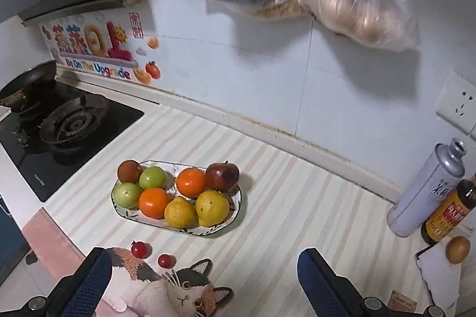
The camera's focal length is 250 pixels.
1. Was the camera aimed too far right to have the small smooth red fruit located at <138, 249> centred?
yes
2. If the apple located at <222, 177> were stacked directly on top of the small smooth red fruit located at <138, 249>, which way would the apple located at <222, 177> have to shift sideways in the image: left or right?
left
